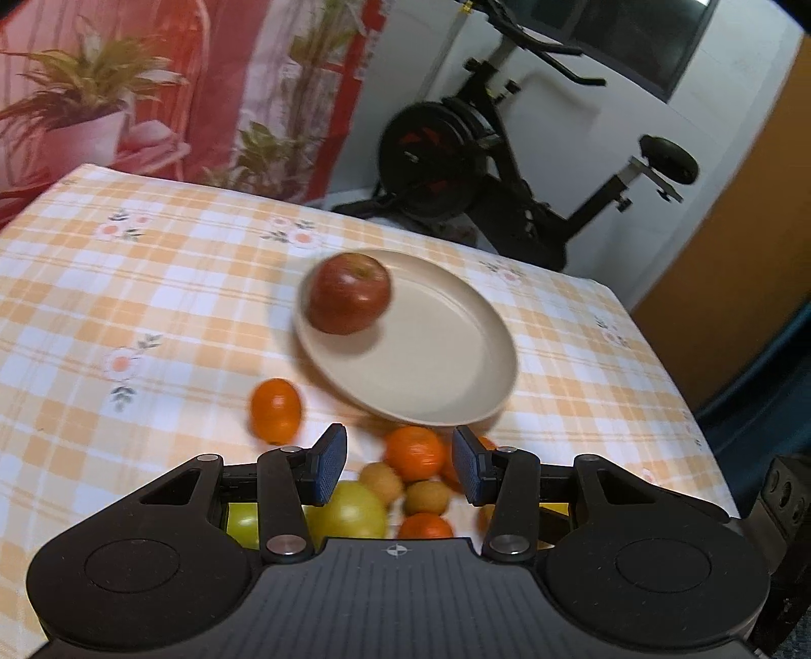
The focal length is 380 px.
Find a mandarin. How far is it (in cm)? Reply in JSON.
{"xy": [414, 452], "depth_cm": 22.4}
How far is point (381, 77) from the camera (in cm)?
120.7
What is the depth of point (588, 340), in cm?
44.5
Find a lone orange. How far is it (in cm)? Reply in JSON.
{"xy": [278, 410], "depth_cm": 20.8}
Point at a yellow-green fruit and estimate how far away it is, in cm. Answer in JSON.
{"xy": [348, 512], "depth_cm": 17.0}
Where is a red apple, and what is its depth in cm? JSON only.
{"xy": [348, 294], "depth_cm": 26.3}
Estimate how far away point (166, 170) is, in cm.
52.5
